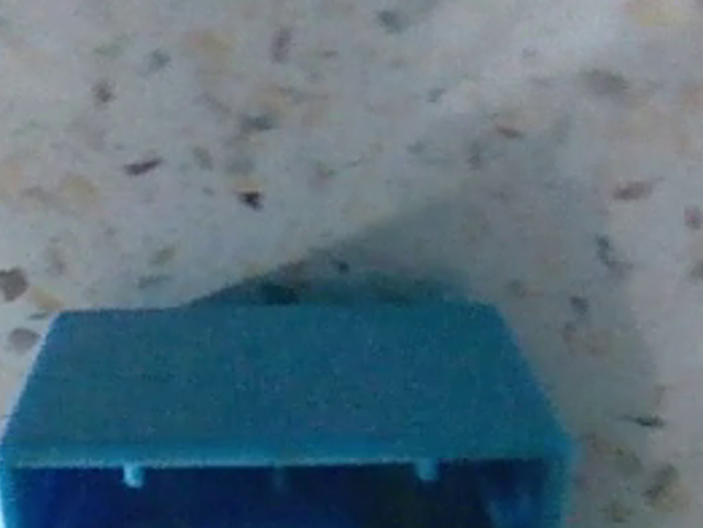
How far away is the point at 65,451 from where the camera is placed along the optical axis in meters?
0.058

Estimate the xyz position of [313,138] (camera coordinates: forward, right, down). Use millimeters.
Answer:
(75, -3, -9)

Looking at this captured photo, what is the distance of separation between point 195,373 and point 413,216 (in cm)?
2.1

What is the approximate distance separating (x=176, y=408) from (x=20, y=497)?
0.034ft

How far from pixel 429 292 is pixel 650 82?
21 mm

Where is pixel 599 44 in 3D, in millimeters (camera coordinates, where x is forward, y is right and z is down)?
(74, 17, -15)

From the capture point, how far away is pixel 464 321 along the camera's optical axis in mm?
73

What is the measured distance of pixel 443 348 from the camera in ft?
0.229

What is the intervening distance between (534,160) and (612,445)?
25mm

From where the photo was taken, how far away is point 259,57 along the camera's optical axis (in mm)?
72

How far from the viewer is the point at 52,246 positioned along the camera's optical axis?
0.249 ft

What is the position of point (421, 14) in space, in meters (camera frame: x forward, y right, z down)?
(0.072, 0.005, -0.017)

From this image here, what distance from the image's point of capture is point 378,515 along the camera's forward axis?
0.081 metres

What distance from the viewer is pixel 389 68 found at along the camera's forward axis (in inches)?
2.88

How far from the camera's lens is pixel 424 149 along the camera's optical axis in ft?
0.248

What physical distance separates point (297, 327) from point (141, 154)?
0.054ft

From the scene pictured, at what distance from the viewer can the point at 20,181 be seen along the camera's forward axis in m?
0.074
